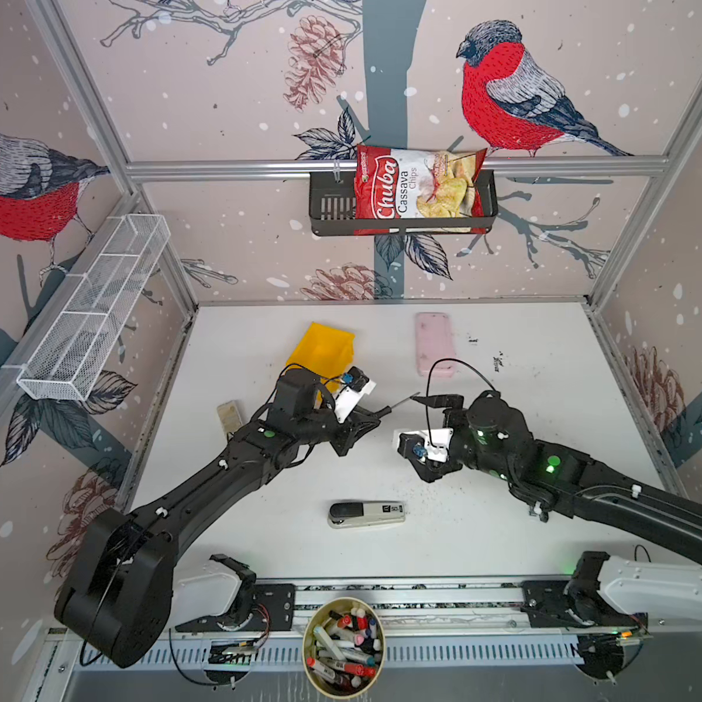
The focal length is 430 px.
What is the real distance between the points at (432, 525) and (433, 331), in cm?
49.9
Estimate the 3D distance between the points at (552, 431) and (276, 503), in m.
0.63
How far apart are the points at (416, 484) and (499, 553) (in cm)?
19.9
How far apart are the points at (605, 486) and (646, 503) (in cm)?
4.6
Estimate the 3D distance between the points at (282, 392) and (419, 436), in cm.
21.6
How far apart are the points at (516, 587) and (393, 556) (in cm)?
22.9
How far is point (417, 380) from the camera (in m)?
1.09
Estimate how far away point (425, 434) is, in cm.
97.1
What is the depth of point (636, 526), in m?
0.49
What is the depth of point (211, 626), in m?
0.73
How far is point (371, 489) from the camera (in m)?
0.89
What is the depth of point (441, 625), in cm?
73.5
